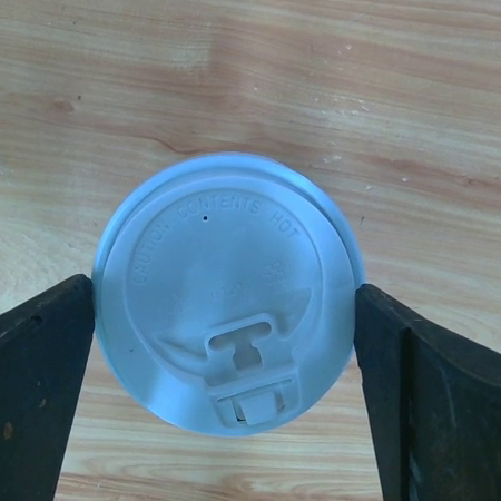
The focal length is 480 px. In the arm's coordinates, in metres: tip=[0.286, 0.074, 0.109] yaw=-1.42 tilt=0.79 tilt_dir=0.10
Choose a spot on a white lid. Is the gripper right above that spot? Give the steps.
White lid: at (228, 275)
Going straight down, the gripper lands at: (223, 288)
Offset right in the image ≈ 0.002 m
Offset up in the image ≈ 0.005 m
Image right, in the arm's axes = (cos(yaw), sin(yaw)) = (cos(-1.42), sin(-1.42)) = (0.150, -0.989)
Image up, in the arm's axes = (-sin(yaw), cos(yaw)) = (0.989, 0.150)
Move = offset right × image right + offset up × image up = 0.002 × (0.150, -0.989) + 0.005 × (0.989, 0.150) = (0.005, -0.001) m
New position = tip + move = (0.286, 0.074) + (0.005, -0.001) = (0.291, 0.073) m
Distance to move = √(0.005² + (-0.001)²) = 0.005 m
Lined up (within 0.02 m)? 0.005 < 0.02, so yes
